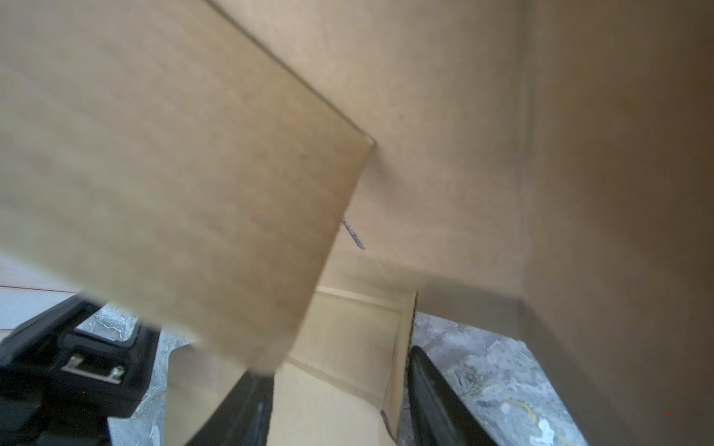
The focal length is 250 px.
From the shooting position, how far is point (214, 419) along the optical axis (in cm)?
6.3

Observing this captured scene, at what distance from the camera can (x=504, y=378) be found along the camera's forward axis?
5.91 inches

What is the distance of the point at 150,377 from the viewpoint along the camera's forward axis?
5.80 inches

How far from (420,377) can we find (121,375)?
16.1cm

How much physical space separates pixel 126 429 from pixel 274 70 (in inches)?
16.45

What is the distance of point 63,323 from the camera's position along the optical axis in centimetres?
12.0

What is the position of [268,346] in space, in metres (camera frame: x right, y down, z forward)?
(-0.010, 0.016, 0.034)

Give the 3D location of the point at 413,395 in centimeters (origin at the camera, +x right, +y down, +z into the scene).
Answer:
(2.5, 5.7, 8.7)

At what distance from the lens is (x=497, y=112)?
4.6cm

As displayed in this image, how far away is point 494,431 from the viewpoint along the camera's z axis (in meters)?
0.14

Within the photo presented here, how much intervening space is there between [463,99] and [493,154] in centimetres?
1.5

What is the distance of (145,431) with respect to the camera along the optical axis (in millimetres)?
270

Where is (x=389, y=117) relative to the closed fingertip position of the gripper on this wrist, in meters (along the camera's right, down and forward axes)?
(0.009, -0.071, -0.043)

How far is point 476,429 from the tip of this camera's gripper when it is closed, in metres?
0.05

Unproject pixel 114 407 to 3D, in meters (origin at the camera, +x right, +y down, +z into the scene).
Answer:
(-0.118, 0.091, 0.129)

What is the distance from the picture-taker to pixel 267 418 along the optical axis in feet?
0.28

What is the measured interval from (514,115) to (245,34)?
0.05 m

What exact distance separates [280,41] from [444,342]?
7.25 inches

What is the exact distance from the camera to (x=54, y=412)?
4.30 inches

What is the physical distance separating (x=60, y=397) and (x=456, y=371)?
8.21 inches
